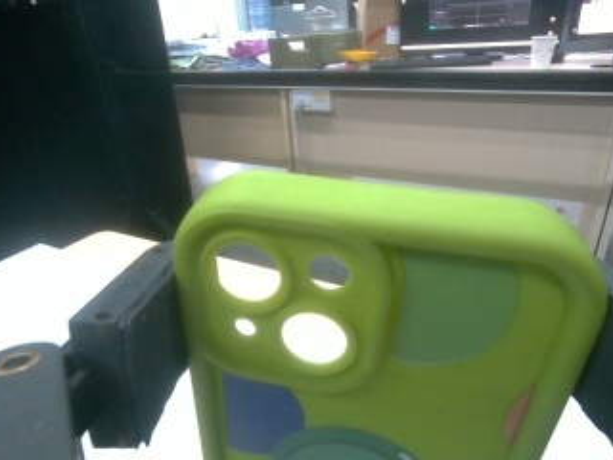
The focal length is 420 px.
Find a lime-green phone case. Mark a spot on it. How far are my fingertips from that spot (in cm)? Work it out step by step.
Where the fingertips would meet: at (354, 254), depth ≈ 11.2 cm
Lime-green phone case: at (407, 361), depth ≈ 8.1 cm
Forward = object depth − fingertip depth = 8.1 − 11.2 = -3.1 cm
Right of the fingertips ≈ 0.8 cm
Down from the fingertips ≈ 1.9 cm
Straight-line distance = √(forward² + right² + down²) = √((-3.1)² + 0.8² + 1.9²) = 3.7 cm
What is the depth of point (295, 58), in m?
1.705
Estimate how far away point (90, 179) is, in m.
1.440
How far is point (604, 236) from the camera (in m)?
1.436
